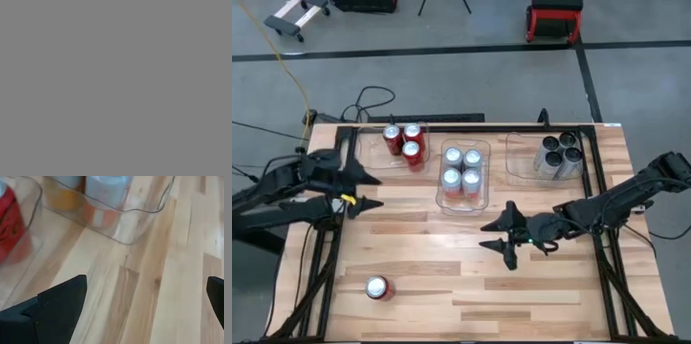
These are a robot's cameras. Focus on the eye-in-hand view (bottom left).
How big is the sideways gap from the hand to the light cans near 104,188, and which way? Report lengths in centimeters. Something like 5.4 cm to the left.
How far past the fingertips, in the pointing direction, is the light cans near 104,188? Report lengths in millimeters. The light cans near 104,188: 192 mm.
